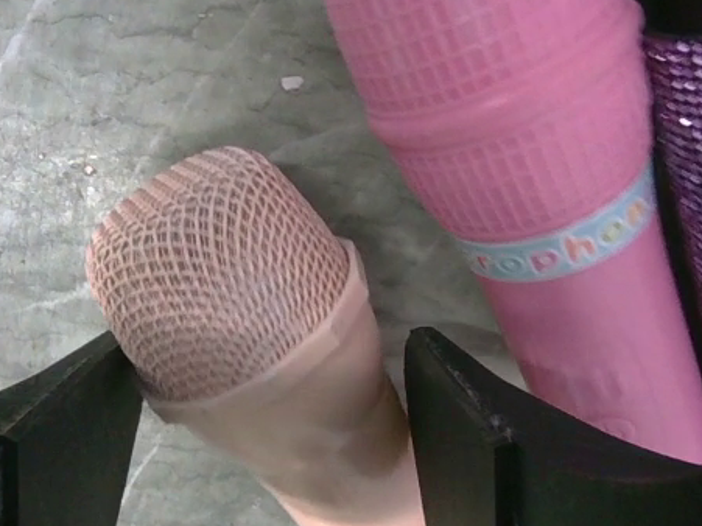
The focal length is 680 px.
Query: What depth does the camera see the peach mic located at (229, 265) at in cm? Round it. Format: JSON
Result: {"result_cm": 12}
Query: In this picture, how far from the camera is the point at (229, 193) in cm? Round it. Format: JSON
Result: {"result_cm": 12}
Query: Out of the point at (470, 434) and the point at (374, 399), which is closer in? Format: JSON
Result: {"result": "point at (470, 434)"}
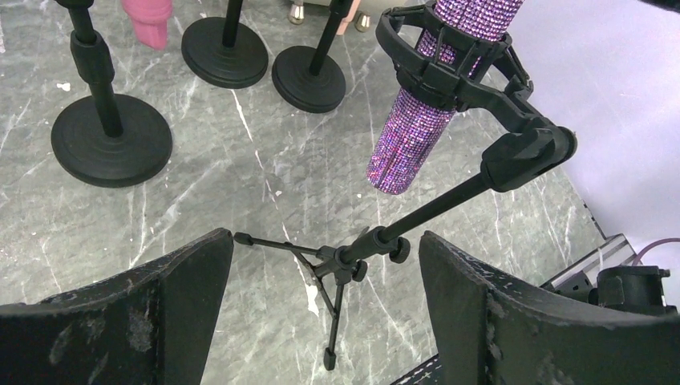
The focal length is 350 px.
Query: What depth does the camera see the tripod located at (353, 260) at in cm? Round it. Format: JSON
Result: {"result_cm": 32}
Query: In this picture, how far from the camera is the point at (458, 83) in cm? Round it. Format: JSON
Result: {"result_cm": 17}
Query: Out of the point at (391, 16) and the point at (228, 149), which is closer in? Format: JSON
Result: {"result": "point at (391, 16)"}
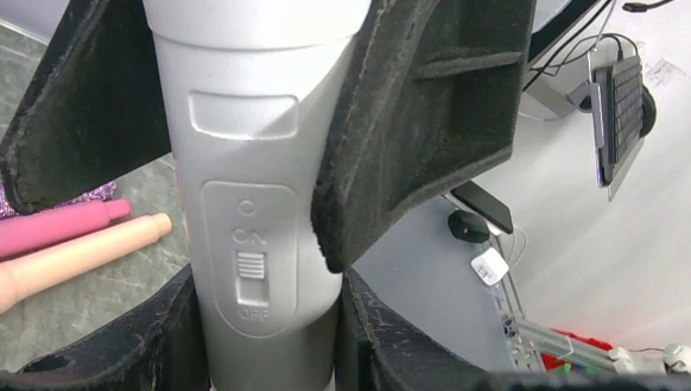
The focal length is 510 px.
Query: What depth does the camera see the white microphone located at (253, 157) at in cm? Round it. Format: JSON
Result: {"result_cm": 8}
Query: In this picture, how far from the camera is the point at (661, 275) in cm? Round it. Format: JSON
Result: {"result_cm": 137}
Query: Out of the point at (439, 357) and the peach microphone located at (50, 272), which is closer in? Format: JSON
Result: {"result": "point at (439, 357)"}
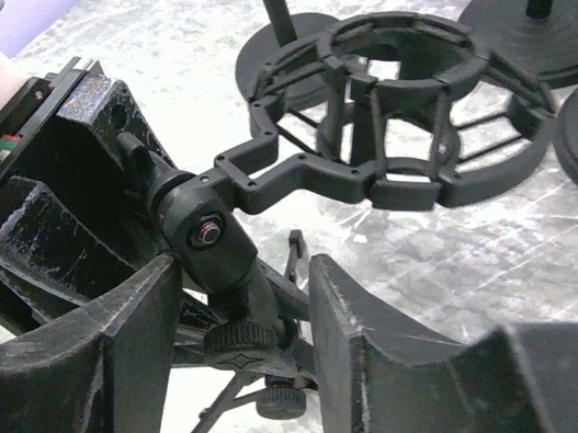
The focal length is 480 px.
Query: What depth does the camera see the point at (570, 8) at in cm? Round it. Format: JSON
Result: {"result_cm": 35}
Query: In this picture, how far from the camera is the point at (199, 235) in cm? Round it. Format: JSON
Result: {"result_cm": 12}
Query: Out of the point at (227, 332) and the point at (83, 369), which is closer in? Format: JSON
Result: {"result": "point at (83, 369)"}
